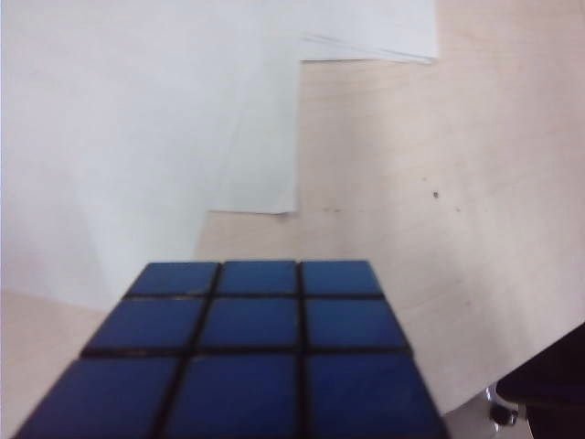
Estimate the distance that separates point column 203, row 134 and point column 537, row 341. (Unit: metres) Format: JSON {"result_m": 0.308}
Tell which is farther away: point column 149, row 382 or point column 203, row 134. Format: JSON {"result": "point column 203, row 134"}
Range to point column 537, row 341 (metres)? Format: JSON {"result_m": 0.341}
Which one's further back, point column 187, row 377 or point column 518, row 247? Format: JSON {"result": "point column 518, row 247"}
